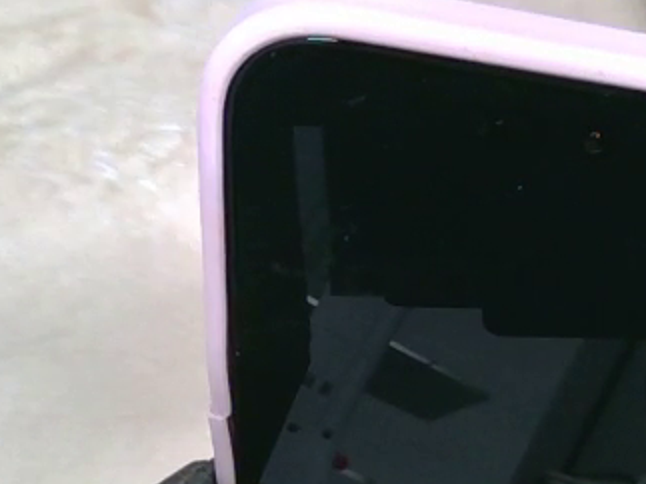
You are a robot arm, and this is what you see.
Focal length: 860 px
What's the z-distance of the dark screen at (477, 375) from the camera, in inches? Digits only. 4.5
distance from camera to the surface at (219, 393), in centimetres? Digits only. 12.0
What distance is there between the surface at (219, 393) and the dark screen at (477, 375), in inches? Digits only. 1.4
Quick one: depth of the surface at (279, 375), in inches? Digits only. 4.6
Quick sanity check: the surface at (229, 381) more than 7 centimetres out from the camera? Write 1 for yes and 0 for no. 1
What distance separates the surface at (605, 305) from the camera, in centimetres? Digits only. 10.5
